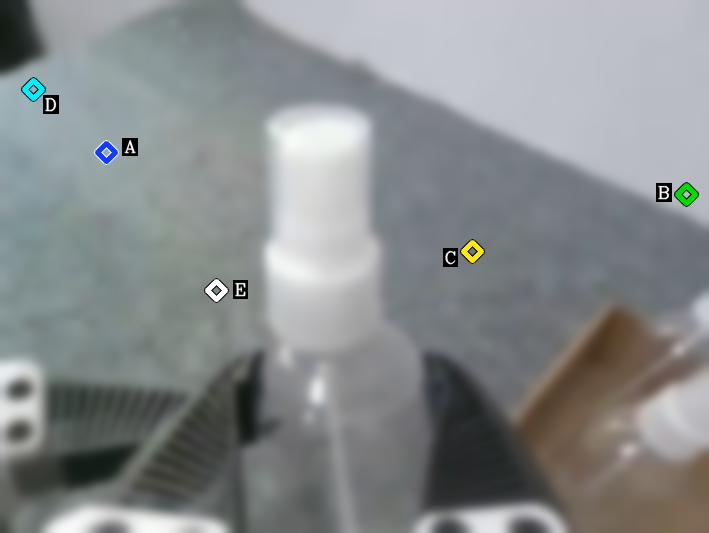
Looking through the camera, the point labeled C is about 36 centimetres away.
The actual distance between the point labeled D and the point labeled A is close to 13 centimetres.
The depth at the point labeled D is 46 centimetres.
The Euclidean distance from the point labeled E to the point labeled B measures 39 centimetres.
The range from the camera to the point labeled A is 41 centimetres.
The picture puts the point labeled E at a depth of 33 centimetres.
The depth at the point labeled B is 42 centimetres.
